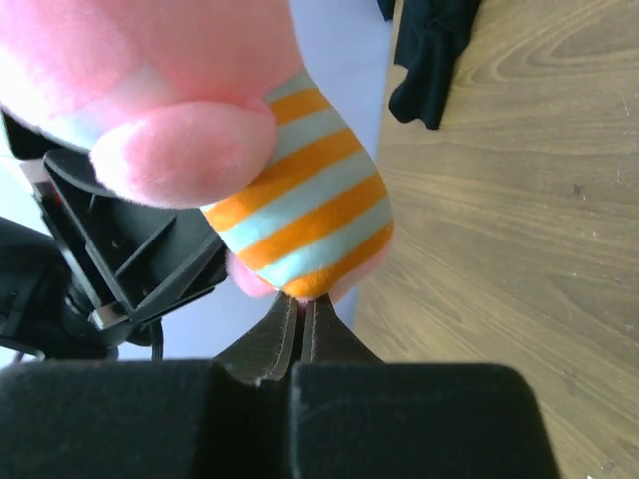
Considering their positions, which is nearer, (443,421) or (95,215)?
(443,421)

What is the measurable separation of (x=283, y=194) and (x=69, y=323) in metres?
0.229

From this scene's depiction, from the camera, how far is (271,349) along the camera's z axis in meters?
0.086

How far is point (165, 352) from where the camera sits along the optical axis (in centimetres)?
61.9

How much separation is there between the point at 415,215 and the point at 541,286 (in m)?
0.196

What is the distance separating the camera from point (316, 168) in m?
0.111

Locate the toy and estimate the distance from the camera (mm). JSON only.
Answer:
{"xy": [301, 214], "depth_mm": 112}

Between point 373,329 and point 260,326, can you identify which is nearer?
point 260,326

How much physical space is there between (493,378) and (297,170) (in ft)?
0.280

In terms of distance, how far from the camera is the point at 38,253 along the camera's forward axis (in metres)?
0.251

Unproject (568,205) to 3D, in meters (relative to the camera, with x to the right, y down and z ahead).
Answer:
(0.153, -0.023, 0.242)

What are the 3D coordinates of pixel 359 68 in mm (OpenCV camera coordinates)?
(56, -258, 581)

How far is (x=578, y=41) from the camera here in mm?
240

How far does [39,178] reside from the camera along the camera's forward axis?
0.689 ft

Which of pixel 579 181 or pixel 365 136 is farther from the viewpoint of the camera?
pixel 365 136

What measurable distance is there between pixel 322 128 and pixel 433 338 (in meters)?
0.324

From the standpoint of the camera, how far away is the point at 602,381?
0.703 ft

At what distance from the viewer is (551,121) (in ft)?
0.844
